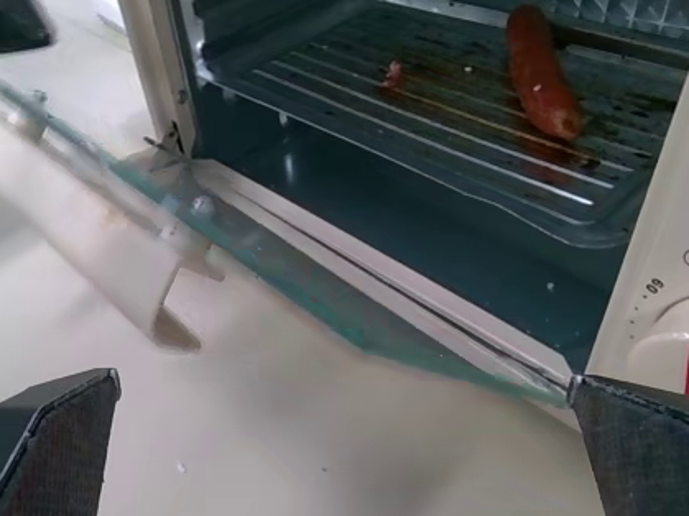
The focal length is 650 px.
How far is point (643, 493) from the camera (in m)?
0.082
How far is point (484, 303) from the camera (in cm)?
29.8
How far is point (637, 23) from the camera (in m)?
0.316
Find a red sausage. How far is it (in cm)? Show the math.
Location: (548, 101)
Endpoints: (513, 85), (561, 67)
Size in pixels = sqrt((561 - 513)^2 + (85 - 67)^2) = 51 px
Real size: about 2.2 cm
Depth = focal length * real size / size in pixels = 650 * 2.2 / 51 = 28.0 cm
